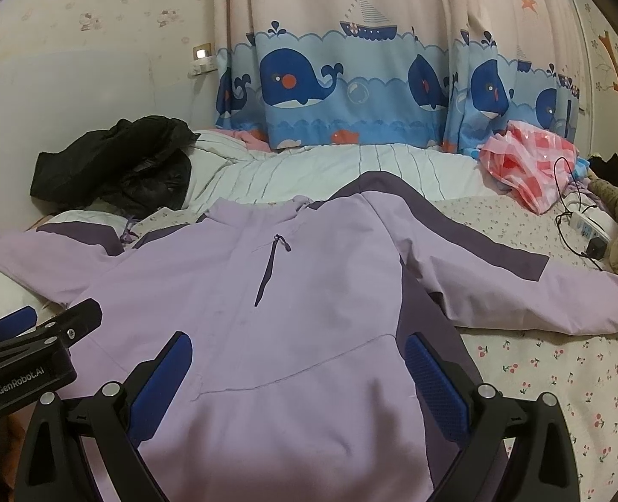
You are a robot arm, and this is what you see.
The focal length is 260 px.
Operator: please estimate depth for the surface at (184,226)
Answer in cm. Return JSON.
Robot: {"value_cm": 45.0}
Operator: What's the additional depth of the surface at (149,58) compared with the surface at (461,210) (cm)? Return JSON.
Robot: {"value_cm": 37.3}
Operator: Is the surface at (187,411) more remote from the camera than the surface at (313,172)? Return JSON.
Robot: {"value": false}
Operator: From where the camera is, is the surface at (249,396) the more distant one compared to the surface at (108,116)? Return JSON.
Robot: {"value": false}
